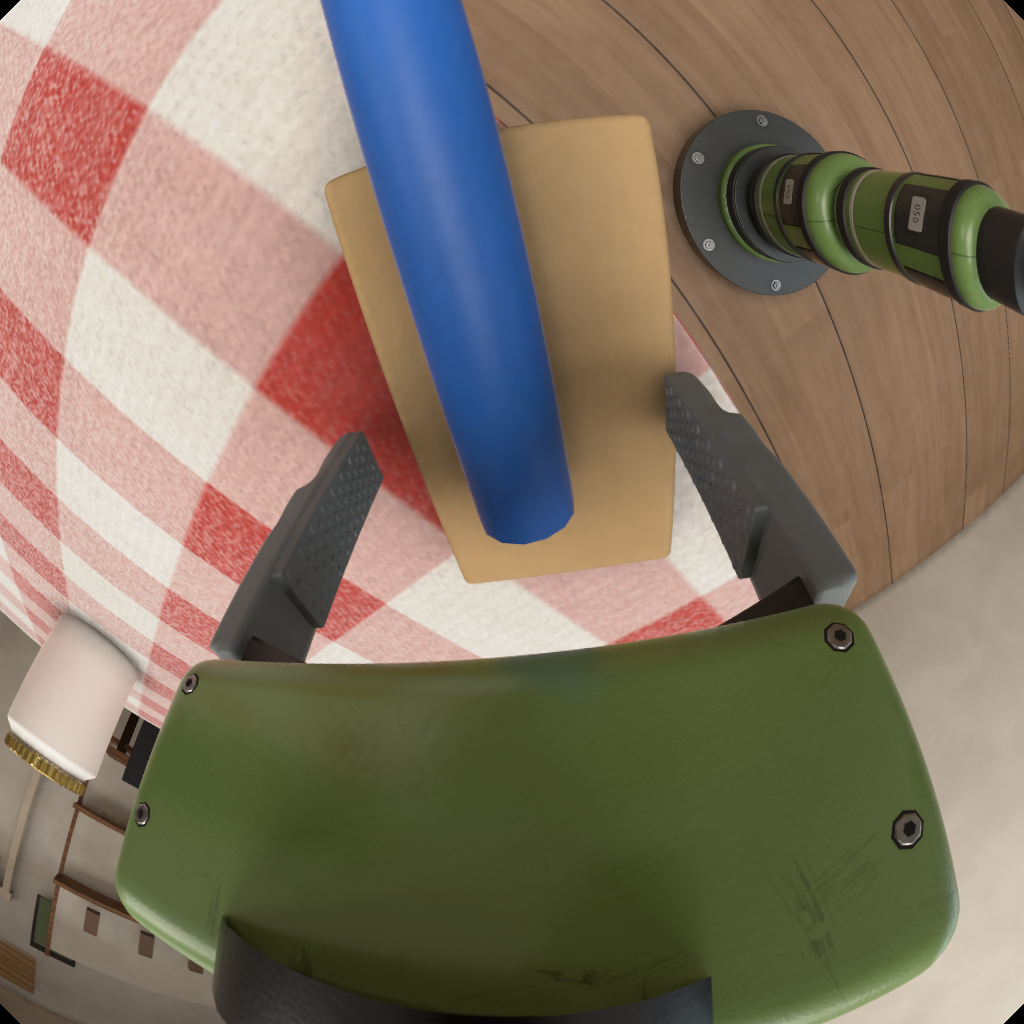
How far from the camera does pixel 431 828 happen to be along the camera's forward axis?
34 mm

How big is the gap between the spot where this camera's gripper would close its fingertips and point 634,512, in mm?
65

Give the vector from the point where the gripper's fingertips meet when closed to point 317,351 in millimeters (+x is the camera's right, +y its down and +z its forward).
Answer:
(-79, -36, 9)

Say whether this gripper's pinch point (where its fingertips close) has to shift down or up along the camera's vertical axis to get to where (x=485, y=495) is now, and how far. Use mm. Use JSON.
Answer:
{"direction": "down", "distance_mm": 24}

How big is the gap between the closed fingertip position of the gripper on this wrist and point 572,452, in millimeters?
26

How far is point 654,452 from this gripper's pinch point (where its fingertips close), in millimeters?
55

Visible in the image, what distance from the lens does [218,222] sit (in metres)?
0.113

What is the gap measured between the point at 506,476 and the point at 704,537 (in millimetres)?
142

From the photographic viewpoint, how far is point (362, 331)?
0.148m

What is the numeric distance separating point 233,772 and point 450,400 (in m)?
0.097

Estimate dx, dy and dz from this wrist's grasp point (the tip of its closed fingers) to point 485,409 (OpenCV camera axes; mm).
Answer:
(-7, 2, -36)

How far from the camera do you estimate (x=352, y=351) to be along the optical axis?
0.503 feet

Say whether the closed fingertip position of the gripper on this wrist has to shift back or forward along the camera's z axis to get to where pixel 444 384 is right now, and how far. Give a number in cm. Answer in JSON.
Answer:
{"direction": "back", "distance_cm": 3.5}

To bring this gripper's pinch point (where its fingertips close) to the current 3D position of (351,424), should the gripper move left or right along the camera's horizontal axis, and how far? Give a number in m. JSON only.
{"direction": "left", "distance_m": 0.070}

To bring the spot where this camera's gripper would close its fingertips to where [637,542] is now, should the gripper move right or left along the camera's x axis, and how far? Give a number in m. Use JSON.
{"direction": "right", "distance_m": 0.055}

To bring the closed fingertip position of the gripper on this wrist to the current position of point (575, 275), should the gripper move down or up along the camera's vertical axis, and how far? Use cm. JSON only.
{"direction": "up", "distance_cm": 4.2}

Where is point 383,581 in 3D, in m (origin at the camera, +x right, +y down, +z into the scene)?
(-0.075, 0.041, 0.240)

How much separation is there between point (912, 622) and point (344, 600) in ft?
7.178

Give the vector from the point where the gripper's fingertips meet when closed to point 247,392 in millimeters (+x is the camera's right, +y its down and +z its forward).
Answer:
(-119, -25, 19)

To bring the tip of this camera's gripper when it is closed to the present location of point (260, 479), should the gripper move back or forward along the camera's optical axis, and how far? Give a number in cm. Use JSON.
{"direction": "forward", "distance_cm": 5.0}
